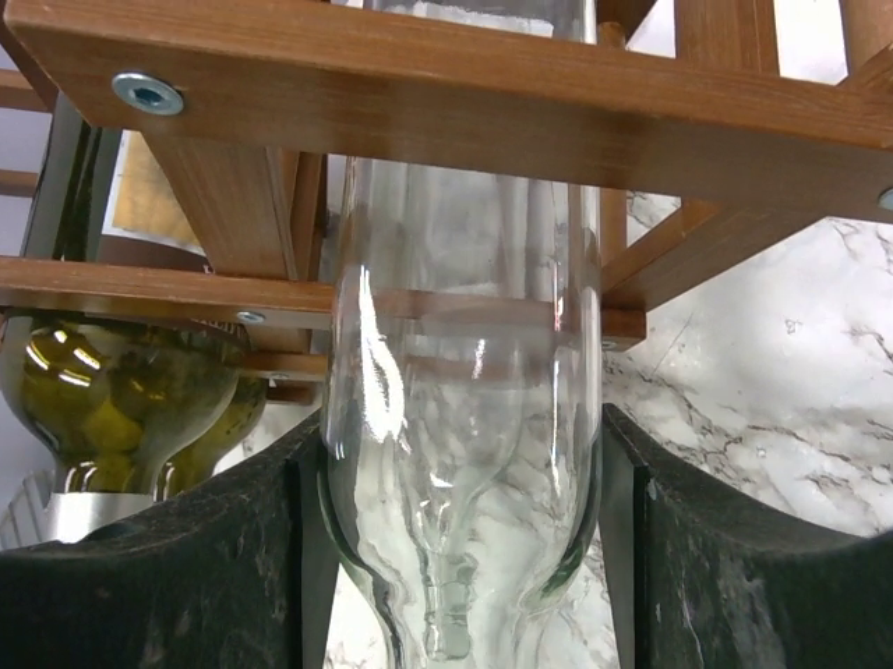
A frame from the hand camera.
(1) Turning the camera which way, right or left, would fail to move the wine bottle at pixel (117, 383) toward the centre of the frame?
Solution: right
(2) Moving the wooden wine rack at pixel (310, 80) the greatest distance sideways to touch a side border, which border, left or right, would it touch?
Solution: right
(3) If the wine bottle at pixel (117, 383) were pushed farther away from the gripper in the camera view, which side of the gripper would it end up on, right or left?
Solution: left
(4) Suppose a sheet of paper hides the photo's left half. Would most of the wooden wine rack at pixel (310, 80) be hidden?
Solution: yes
